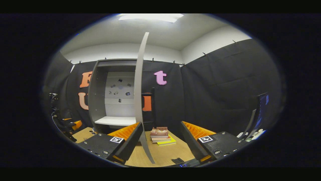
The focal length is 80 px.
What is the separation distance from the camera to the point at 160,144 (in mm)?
534

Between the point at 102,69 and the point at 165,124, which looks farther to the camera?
the point at 165,124

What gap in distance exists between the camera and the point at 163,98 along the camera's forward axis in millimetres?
1094

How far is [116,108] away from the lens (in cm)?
77.1

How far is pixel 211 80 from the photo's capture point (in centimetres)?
83.8

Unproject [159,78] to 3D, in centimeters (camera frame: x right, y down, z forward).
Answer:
(-1.6, -21.9, 113.5)

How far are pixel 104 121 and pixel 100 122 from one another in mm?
57

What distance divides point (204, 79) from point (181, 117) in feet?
2.302

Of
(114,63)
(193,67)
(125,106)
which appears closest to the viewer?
(114,63)

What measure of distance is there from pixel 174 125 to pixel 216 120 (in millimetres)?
593

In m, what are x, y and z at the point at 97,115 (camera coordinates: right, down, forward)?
(-0.573, 0.232, 0.527)

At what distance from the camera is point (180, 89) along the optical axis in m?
1.207

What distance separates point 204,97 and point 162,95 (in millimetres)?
578

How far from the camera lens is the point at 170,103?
3.637ft

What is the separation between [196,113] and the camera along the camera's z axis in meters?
1.008

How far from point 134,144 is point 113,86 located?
0.881m

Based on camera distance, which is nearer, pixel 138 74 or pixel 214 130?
pixel 138 74

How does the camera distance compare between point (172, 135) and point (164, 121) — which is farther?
point (164, 121)

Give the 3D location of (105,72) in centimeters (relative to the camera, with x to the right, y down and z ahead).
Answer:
(-60.3, -24.6, 67.6)

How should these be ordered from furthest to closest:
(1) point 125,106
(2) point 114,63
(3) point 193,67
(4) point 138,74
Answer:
(3) point 193,67 → (1) point 125,106 → (2) point 114,63 → (4) point 138,74

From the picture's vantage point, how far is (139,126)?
0.127 m

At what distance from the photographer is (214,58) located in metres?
0.786

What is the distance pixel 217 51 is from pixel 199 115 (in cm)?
103.1
